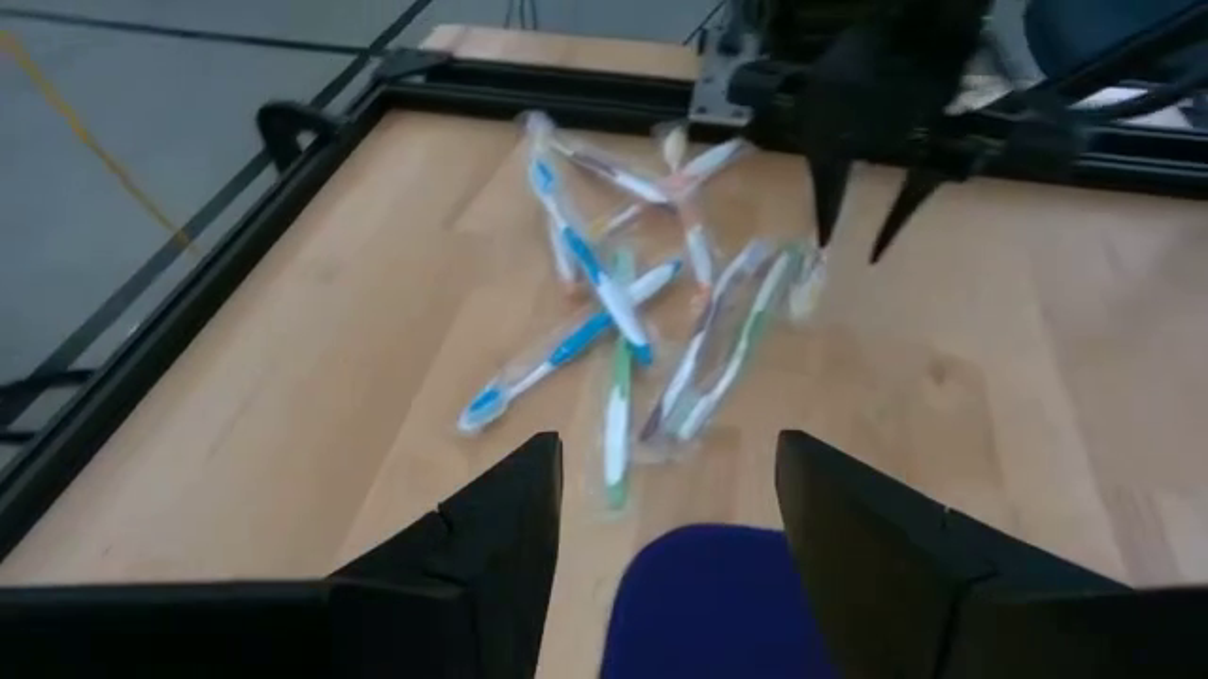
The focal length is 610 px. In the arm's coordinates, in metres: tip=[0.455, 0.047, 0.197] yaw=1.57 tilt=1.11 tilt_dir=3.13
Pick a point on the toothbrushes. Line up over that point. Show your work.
Toothbrushes: pixel (623, 323)
Spot straight below the gripper: below the picture
Offset right in the picture: about 0.000 m
Offset up in the picture: about 0.200 m
Picture right, in the arm's axes = (cos(yaw), sin(yaw)) = (cos(1.57), sin(1.57)) = (0.001, 1.000)
Picture up, in the arm's axes = (-sin(yaw), cos(yaw)) = (-1.000, 0.001)
Move = offset right * picture right + offset up * picture up = 0.000 * (0.001, 1.000) + 0.200 * (-1.000, 0.001) = (-0.200, 0.000) m
Goal = tip + move = (0.455, 0.047) + (-0.200, 0.000) = (0.255, 0.047) m
Length of the move = sqrt((-0.200)^2 + 0.000^2) = 0.200 m
Lined up to begin with (within 0.02 m)? 0.200 >= 0.02, so no
